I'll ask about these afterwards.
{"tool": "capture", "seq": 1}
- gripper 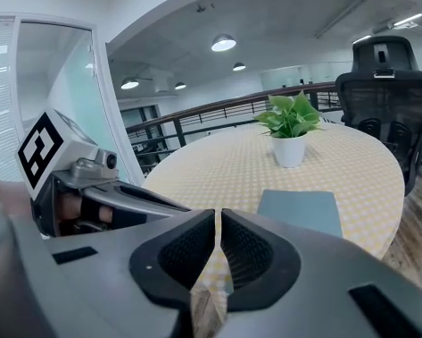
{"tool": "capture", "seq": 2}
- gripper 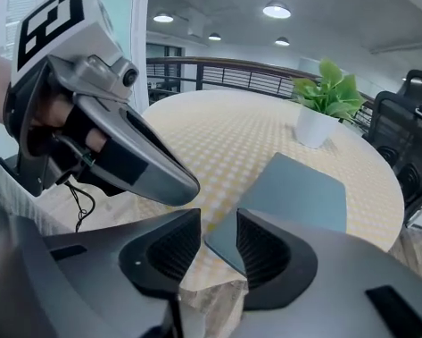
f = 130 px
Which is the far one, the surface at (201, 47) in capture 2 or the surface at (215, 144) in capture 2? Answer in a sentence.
Of the surface at (201, 47) in capture 2 and the surface at (215, 144) in capture 2, the one with the larger depth is the surface at (201, 47) in capture 2.

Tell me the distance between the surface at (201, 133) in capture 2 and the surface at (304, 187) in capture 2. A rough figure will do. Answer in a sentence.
Measured in 3D, the distance from the surface at (201, 133) in capture 2 to the surface at (304, 187) in capture 2 is 9 in.

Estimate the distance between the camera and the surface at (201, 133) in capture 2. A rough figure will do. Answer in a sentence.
The depth at the surface at (201, 133) in capture 2 is 12 in.

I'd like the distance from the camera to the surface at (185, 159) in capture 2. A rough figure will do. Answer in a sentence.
The surface at (185, 159) in capture 2 appears at a camera distance of 9 in.

